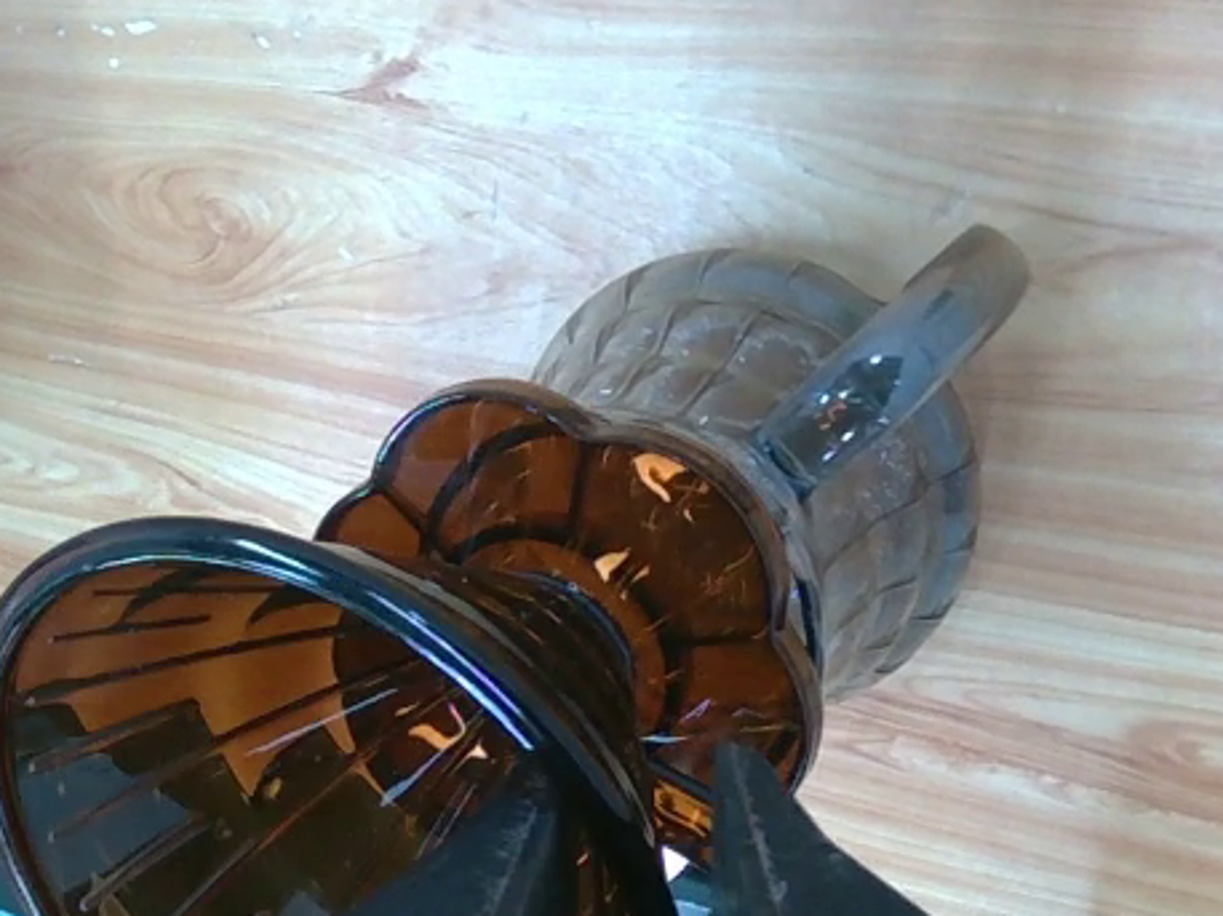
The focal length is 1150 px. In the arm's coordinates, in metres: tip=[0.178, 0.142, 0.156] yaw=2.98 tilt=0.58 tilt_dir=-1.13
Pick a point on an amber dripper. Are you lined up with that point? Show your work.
Amber dripper: pixel (642, 551)
Spot straight below the gripper: (648, 695)
Error right in the image: about -0.004 m
Error up in the image: about 0.018 m
Image right, in the arm's axes = (cos(yaw), sin(yaw)) = (cos(2.98), sin(2.98)) = (-0.987, 0.161)
Image up, in the arm's axes = (-sin(yaw), cos(yaw)) = (-0.161, -0.987)
Move = error right * image right + error up * image up = -0.004 * (-0.987, 0.161) + 0.018 * (-0.161, -0.987) = (0.001, -0.018) m
New position = tip + move = (0.178, 0.142) + (0.001, -0.018) = (0.179, 0.124) m
Distance to move = sqrt(0.001^2 + (-0.018)^2) = 0.018 m
Lined up (within 0.02 m)? 0.018 < 0.02, so yes
